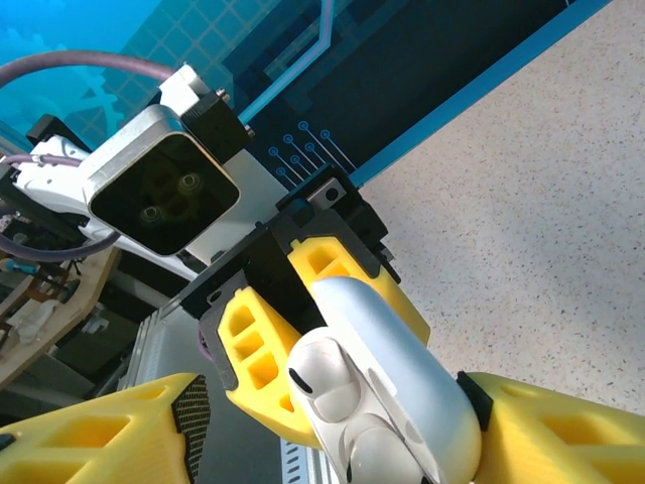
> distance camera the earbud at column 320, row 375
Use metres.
0.101m.
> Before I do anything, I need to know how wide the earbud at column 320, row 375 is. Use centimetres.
1.4cm.
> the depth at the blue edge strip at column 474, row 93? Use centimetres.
66.1cm.
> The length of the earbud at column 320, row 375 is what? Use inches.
0.8in.
